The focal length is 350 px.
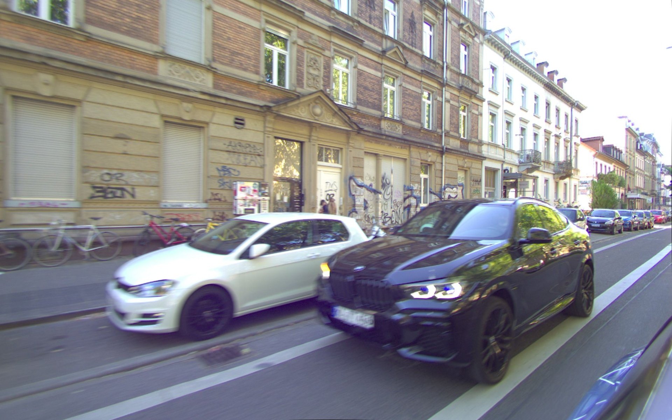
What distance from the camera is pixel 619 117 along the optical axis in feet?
191

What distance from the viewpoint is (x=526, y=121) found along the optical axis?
27714 mm

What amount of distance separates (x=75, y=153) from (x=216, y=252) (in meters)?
6.57

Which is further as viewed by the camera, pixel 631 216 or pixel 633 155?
pixel 633 155

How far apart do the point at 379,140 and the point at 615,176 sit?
141 ft

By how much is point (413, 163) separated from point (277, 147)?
704cm

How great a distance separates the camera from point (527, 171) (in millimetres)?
27998

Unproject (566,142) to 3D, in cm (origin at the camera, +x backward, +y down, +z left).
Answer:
(-3464, -612, -2339)

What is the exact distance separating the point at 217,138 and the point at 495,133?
20.1 m

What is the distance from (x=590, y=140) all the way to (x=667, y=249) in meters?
42.3

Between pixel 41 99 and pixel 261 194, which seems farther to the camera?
pixel 261 194

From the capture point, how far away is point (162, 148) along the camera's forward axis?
988 centimetres

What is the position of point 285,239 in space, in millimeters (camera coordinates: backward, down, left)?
(-5865, 553, 779)

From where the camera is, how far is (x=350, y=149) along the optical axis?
14586mm

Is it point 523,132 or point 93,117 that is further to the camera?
point 523,132

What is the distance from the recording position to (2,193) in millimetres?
7548

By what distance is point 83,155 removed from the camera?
851 cm

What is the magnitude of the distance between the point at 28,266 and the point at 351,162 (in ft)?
35.1

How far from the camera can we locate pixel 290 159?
1402cm

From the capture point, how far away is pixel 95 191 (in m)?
8.66

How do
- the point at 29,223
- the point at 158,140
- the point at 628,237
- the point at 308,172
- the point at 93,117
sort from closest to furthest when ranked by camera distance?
the point at 29,223 → the point at 93,117 → the point at 158,140 → the point at 308,172 → the point at 628,237

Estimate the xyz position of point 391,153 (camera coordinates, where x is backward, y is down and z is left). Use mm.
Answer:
(-16580, -2421, -2858)

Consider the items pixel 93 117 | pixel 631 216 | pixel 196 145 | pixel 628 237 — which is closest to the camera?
pixel 93 117
